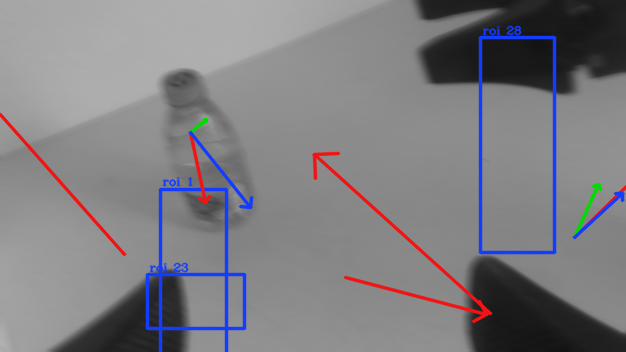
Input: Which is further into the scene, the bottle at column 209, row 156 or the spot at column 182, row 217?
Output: Of the bottle at column 209, row 156 and the spot at column 182, row 217, the more remote from the camera is the spot at column 182, row 217.
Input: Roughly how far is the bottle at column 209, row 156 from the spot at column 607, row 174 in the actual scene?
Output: A straight line from the bottle at column 209, row 156 to the spot at column 607, row 174 would be 39.8 cm long.
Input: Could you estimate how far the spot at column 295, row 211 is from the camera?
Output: From the lens, the spot at column 295, row 211 is about 48.2 cm away.
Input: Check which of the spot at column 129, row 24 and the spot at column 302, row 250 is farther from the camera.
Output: In terms of distance to the camera, between the spot at column 129, row 24 and the spot at column 302, row 250 the larger belongs to the spot at column 129, row 24.
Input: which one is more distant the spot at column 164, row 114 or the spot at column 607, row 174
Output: Measured from the camera, the farther of the spot at column 164, row 114 and the spot at column 607, row 174 is the spot at column 164, row 114.
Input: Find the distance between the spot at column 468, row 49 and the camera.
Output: In this image, the depth of the spot at column 468, row 49 is roughly 24.1 cm.
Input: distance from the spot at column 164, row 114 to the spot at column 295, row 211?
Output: The vector from the spot at column 164, row 114 to the spot at column 295, row 211 has a length of 24.7 cm.
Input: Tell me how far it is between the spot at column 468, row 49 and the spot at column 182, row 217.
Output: The vector from the spot at column 468, row 49 to the spot at column 182, row 217 has a length of 34.6 cm.
